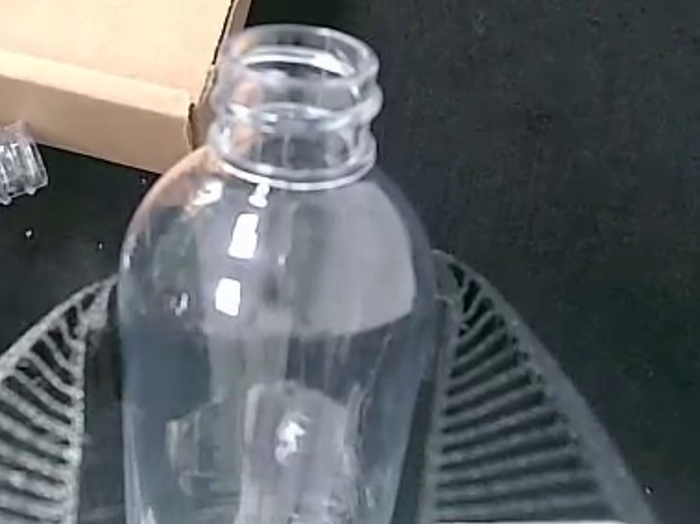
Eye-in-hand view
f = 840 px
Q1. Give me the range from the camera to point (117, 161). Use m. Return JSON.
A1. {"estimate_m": 0.228}

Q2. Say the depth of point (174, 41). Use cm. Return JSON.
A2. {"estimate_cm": 24.4}

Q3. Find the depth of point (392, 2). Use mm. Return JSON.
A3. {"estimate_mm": 254}

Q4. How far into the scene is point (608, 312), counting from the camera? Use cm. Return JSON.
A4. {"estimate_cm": 23.8}

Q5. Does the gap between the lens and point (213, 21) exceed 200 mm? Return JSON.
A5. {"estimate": true}

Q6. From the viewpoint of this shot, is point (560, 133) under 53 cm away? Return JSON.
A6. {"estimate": true}

